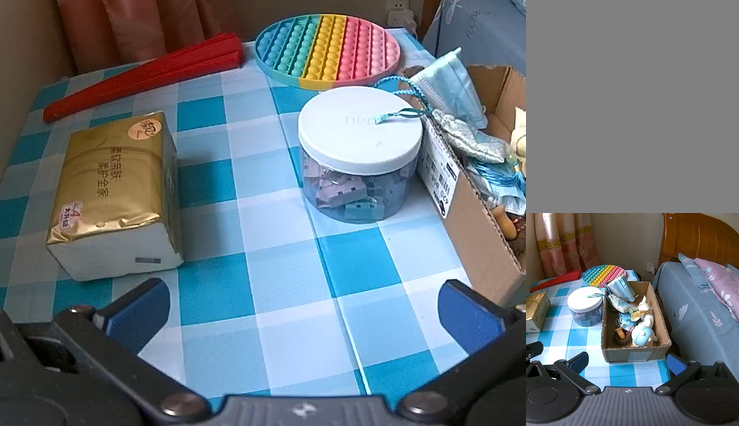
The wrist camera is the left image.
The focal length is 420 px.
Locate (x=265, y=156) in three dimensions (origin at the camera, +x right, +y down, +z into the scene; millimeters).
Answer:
(2, -55, 402)

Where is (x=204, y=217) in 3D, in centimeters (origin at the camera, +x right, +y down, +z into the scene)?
(-5.1, 0.5, 35.8)

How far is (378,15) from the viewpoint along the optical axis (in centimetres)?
122.7

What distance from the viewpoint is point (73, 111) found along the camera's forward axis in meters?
0.48

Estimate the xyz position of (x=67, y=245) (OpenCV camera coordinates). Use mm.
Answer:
(-145, 26, 283)

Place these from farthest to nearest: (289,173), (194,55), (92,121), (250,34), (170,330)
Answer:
(250,34) → (194,55) → (92,121) → (289,173) → (170,330)

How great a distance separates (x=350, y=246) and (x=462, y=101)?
0.568 ft

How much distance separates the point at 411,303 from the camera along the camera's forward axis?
28.5 centimetres

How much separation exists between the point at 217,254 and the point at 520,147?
0.903ft

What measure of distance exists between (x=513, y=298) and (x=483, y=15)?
91.0 cm

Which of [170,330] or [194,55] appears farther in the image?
[194,55]

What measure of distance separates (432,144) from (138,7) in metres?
0.48

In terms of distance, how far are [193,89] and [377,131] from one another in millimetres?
272

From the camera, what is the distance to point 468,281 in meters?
0.29

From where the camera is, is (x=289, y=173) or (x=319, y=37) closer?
(x=289, y=173)

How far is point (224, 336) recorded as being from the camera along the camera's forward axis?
284mm

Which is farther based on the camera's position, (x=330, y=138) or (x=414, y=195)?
(x=414, y=195)

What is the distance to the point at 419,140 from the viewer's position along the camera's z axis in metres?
0.30

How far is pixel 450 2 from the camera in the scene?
0.95m

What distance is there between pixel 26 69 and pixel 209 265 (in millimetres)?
427

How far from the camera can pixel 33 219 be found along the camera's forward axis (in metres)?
0.38

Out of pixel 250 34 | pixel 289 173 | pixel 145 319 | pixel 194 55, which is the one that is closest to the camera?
pixel 145 319

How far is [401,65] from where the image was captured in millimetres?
500
